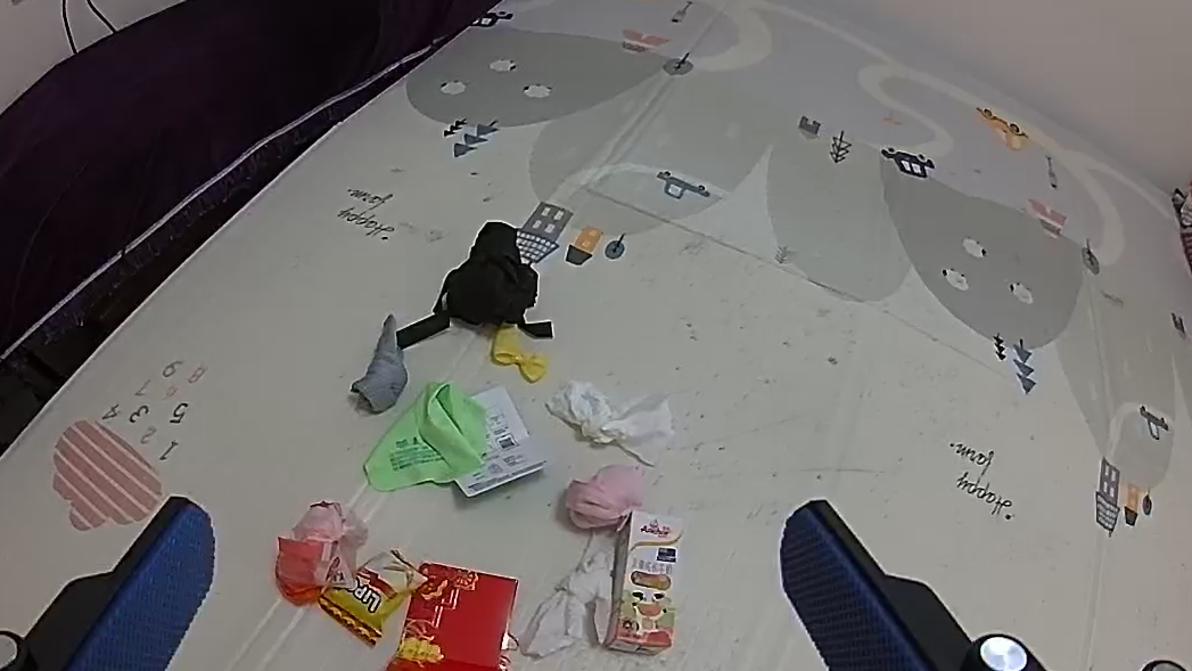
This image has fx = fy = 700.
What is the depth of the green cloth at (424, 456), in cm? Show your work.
Physical size ≈ 11.5 cm
Endpoints: (395, 489), (475, 401)
Apparent size = √((475 - 395)² + (489 - 401)²) = 119 px
Distance from the camera = focal length × physical size / apparent size = 700 × 11.5 / 119 = 67.6 cm
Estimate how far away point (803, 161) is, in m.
0.97
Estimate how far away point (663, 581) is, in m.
0.55
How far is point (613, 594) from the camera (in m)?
0.56
